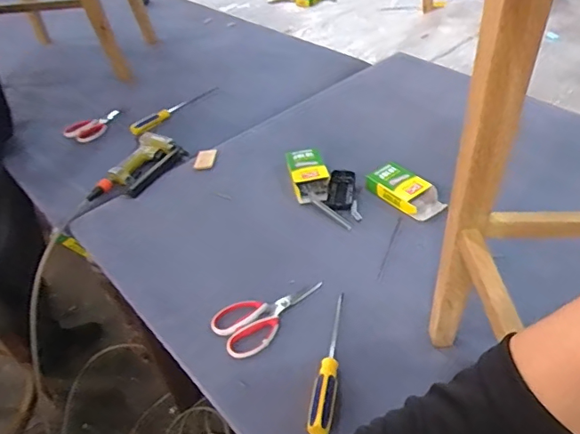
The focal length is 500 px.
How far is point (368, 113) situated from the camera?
4.229 ft

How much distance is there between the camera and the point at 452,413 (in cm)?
23.7

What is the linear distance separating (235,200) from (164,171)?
19.4 cm

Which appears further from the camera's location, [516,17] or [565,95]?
[565,95]

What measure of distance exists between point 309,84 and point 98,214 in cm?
76.9

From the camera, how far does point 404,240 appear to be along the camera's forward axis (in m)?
0.940

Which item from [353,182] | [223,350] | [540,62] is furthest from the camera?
[540,62]

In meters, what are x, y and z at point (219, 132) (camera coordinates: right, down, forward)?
(-0.214, -0.254, 1.504)

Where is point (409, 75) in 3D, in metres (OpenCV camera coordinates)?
(0.336, -0.399, 1.400)

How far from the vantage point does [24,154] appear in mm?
1311

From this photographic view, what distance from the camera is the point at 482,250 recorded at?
55.1 cm

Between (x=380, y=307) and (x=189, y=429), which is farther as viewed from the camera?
(x=189, y=429)

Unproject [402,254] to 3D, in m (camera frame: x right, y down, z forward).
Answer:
(0.205, 0.069, 0.909)

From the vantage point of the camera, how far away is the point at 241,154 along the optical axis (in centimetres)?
118.4

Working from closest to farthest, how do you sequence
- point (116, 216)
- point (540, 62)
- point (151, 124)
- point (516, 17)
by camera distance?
point (516, 17) → point (116, 216) → point (151, 124) → point (540, 62)

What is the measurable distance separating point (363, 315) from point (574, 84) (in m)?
1.384

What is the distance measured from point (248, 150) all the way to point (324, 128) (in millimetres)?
194

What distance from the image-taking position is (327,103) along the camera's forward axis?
1.249 meters

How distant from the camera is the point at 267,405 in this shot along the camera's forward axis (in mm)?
738

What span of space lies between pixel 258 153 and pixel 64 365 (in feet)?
3.428

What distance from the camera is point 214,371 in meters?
0.768

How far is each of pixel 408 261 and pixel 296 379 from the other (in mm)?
297
